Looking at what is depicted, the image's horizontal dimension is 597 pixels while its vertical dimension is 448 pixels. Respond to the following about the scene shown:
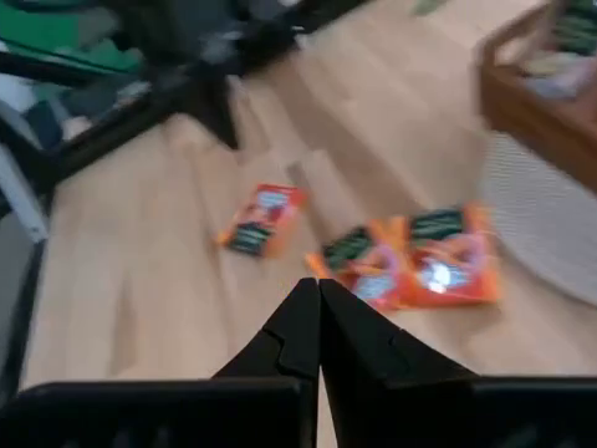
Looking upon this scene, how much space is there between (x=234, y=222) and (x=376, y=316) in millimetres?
324

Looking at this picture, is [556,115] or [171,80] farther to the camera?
[171,80]

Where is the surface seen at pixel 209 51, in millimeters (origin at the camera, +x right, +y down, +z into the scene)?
(-69, -133, 309)

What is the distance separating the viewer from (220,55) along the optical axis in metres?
0.312

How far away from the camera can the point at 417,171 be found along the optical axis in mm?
345

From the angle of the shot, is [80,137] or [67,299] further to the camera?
[80,137]

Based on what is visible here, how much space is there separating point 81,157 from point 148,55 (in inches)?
14.15

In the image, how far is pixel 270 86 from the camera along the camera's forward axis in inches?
20.29

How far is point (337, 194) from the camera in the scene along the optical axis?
14.32 inches

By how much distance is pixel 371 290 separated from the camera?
0.291 m

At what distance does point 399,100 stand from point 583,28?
16.5cm

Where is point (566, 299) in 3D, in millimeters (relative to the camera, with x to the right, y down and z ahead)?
(160, 45, 244)

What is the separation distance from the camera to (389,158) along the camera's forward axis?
36.5 centimetres

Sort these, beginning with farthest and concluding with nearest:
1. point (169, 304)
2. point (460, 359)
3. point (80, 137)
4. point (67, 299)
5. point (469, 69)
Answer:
point (80, 137) → point (67, 299) → point (469, 69) → point (169, 304) → point (460, 359)

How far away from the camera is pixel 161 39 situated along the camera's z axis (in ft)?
0.939

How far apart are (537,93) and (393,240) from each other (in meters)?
0.143

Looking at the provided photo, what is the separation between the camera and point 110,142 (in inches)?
22.77

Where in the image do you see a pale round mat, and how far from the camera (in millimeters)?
(576,243), 255 millimeters
